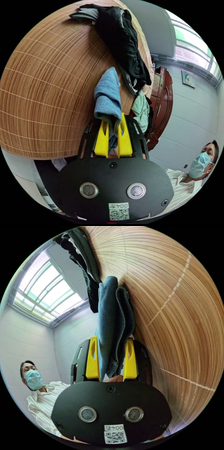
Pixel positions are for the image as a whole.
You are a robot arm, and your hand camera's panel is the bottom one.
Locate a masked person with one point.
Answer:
(35, 380)

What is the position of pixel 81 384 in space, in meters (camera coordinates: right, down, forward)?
(-0.028, 0.040, 0.046)

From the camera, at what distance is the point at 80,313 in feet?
7.811

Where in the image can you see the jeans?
[107, 307]

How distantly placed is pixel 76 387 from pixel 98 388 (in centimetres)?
2.1

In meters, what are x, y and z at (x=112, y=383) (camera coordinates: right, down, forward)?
(0.000, 0.038, 0.048)

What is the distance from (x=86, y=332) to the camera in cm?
220.2

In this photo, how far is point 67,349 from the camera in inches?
84.77

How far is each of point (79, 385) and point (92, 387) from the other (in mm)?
12

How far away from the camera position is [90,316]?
2305 millimetres

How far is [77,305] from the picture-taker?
2215mm

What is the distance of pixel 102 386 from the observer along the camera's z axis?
0.046 metres

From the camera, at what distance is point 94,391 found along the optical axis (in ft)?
0.137

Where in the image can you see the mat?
(175, 307)

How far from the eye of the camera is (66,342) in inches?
86.91
